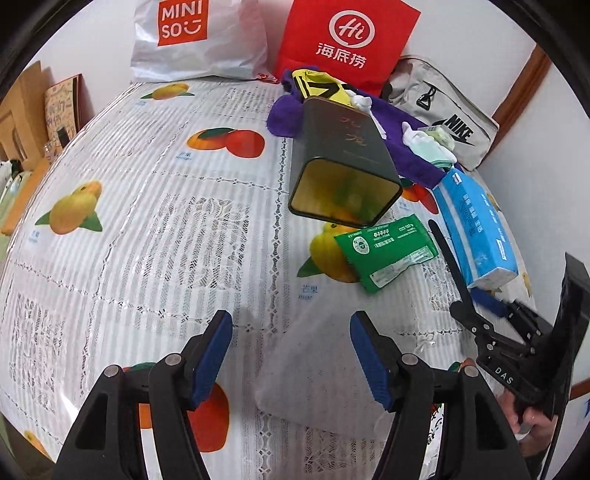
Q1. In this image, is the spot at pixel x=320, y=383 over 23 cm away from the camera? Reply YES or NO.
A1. NO

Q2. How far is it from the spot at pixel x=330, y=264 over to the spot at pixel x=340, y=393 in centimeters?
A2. 9 cm

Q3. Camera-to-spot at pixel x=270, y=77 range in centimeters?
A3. 33 cm

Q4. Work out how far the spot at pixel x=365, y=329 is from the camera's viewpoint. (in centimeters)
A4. 9 cm

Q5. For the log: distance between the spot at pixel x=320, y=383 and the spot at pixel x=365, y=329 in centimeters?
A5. 6 cm

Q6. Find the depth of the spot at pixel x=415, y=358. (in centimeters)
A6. 7 cm

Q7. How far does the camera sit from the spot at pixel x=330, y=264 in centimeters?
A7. 17 cm

